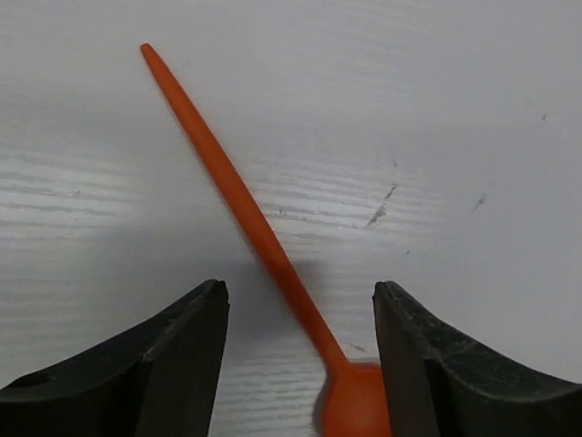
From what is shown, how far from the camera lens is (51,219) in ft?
0.470

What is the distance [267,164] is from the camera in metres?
0.157

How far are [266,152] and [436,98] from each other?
64 millimetres

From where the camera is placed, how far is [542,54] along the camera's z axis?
178 millimetres

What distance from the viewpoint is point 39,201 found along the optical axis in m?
0.142

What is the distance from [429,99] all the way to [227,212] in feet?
0.264

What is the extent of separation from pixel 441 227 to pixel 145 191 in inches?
3.97

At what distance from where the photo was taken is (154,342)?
0.316 ft

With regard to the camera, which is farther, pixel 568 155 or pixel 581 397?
pixel 568 155

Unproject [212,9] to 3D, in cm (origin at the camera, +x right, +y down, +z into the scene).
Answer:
(-2.4, -6.3, 15.1)

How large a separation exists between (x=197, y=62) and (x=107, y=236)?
0.059 m

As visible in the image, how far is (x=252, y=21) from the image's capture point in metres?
0.154

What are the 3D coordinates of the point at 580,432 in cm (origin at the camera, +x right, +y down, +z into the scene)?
(2.6, 1.9, 4.1)

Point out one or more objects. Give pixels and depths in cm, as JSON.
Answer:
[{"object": "orange spoon", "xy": [267, 247], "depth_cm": 15.4}]

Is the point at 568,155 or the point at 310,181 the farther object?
the point at 568,155

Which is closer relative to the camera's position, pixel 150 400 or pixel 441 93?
pixel 150 400

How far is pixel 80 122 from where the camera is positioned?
14.4 centimetres

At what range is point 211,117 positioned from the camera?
15.2 centimetres
